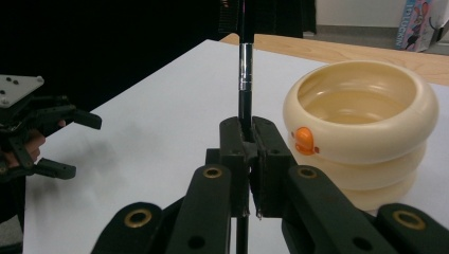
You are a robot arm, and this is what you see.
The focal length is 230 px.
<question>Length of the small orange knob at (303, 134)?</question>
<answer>2.1 cm end to end.</answer>
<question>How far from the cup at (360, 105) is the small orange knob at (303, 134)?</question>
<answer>My estimate is 8.6 cm.</answer>
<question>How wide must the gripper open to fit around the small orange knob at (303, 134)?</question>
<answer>It's about 1.2 cm across.</answer>
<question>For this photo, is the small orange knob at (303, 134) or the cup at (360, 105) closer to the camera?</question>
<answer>Should be the small orange knob.</answer>
